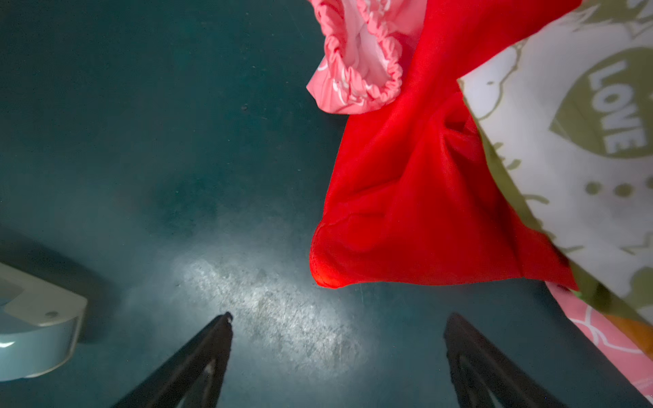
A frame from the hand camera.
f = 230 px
<question>What depth does the camera see the cloth located at (417, 197) at? No need to be exact. Answer in a sentence.</question>
<answer>The estimated depth of the cloth located at (417, 197) from the camera is 117mm.</answer>
<question>what is distance of the spot at (418, 121) to the camera
No need to be exact. Tell me briefly.</question>
<answer>The spot at (418, 121) is at a depth of 128mm.</answer>
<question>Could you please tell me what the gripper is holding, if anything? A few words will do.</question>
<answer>Nothing; the gripper is empty</answer>
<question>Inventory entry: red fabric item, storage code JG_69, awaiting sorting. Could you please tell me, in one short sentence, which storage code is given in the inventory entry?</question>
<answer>The storage code is JG_69.</answer>
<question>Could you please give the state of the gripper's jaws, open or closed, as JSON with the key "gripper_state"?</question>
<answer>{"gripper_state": "open"}</answer>
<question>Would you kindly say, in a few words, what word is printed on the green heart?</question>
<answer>The word "LOVE"</answer>
